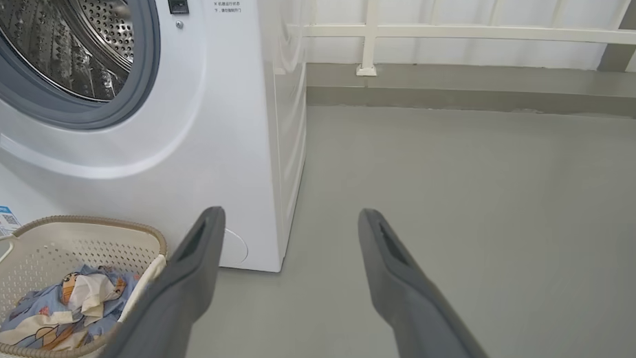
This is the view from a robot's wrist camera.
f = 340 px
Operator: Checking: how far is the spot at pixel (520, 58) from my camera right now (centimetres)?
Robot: 126.4 centimetres
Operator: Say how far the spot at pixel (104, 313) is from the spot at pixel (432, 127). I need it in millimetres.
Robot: 943 millimetres
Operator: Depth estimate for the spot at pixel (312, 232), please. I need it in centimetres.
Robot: 70.4 centimetres
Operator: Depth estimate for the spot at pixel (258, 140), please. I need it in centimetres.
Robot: 43.0 centimetres
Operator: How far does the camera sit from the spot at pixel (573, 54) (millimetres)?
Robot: 1236 millimetres
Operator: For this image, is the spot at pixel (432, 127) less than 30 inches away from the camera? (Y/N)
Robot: N
